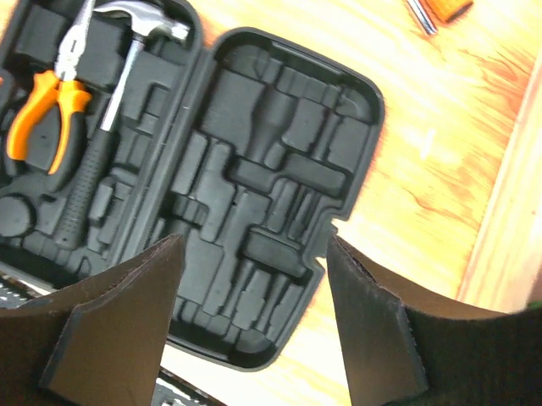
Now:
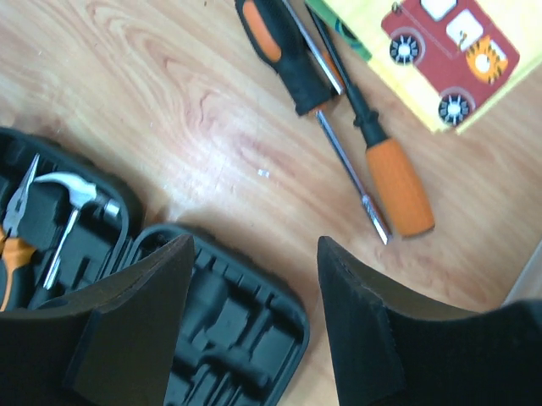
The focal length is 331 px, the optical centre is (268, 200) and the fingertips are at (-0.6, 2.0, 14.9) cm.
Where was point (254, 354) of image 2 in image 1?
[331, 149]
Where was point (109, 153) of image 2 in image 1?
out of view
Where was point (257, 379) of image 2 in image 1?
[335, 181]
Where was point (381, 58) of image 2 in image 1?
out of view
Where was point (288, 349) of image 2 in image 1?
[364, 136]
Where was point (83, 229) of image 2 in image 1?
[148, 55]
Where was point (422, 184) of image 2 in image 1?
out of view
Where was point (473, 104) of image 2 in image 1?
out of view
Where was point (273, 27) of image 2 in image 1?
out of view
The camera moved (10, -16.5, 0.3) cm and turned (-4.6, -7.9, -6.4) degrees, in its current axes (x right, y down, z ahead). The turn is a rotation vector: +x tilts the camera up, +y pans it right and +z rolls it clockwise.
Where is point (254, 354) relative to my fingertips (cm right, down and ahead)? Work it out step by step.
Match in image 1: (331, 149)
Lens distortion: small
With the camera's turn undone = (331, 149) rotated by (4.6, 7.9, 6.4) degrees = (388, 129)
Disparity in y = 129 - 354 = -225 px
Pixels from centre = 129 - 200 = -71 px
Depth = (focal length * move down - pixels from centre * move ahead) / disparity = (331 * (-16.5) - (-71) * 0.3) / (-225) = (-5461.5 - (-21.3)) / (-225) = -5440.2 / (-225) = 24.2 cm
Right of the camera = (x - centre x) * depth / focal length = (254 - 268) * 24.2 / 331 = -1.0 cm
Down from the camera = (y - centre y) * depth / focal length = (354 - 200) * 24.2 / 331 = 11.3 cm
From the fingertips = (right, down, depth) - fingertips = (-1.0, 11.3, 24.2) - (-0.6, 2.0, 14.9) = (-0.4, 9.3, 9.3) cm
Would the fingertips close on that exact spot? no
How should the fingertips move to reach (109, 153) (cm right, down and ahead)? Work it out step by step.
Match in image 1: out of view, so can't triangulate
Estimated depth ~ 26.7 cm
Right of the camera ~ -13.0 cm
Down from the camera ~ -3.9 cm
From the fingertips = (right, down, depth) - fingertips = (-13.0, -3.9, 26.7) - (-0.6, 2.0, 14.9) = (-12.4, -5.9, 11.8) cm
Would the fingertips close on that exact spot? no
